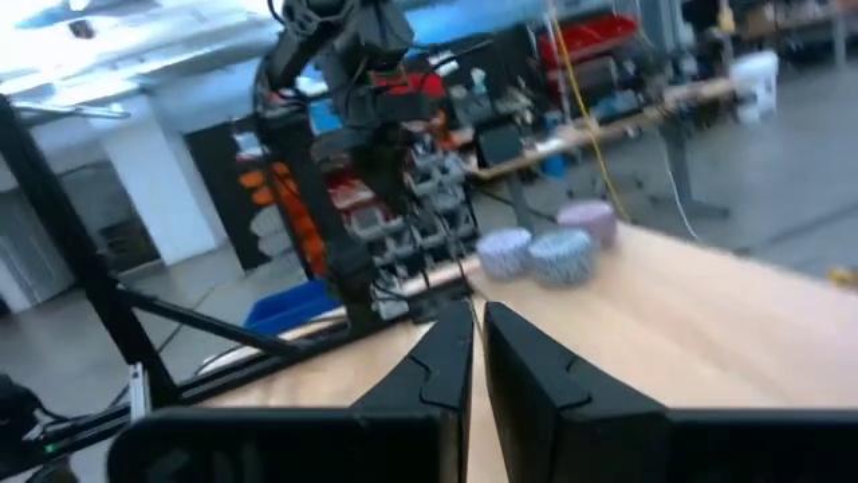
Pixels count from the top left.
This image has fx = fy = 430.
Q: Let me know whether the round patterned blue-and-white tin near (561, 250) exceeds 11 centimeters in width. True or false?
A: false
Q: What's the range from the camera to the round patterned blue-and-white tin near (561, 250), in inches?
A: about 16.0 inches
